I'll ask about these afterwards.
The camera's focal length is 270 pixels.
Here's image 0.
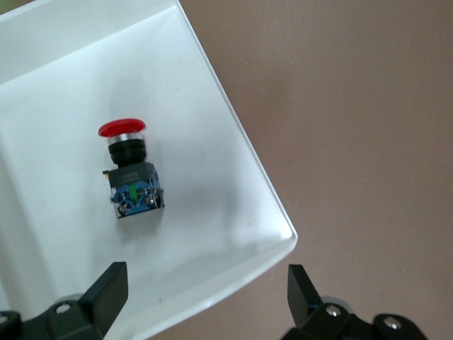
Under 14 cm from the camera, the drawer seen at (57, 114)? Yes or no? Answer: no
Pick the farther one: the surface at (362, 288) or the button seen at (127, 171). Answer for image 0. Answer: surface at (362, 288)
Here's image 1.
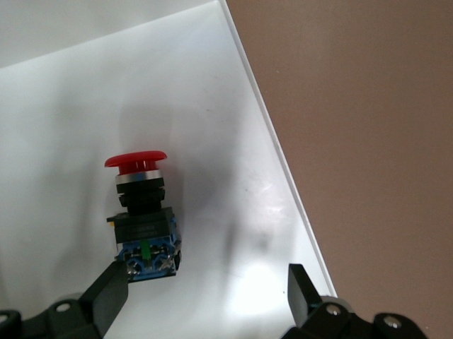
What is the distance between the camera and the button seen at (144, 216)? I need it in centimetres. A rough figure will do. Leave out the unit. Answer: 17
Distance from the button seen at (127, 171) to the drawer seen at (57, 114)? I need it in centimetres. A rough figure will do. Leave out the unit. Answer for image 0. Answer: 11
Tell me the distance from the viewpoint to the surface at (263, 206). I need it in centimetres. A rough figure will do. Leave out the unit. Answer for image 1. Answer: 20
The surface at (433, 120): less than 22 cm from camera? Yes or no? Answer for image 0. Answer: no
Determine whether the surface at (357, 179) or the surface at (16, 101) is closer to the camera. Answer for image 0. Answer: surface at (16, 101)
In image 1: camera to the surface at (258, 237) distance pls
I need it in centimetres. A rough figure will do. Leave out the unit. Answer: 20
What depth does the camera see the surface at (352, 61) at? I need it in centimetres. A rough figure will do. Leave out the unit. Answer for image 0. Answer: 39
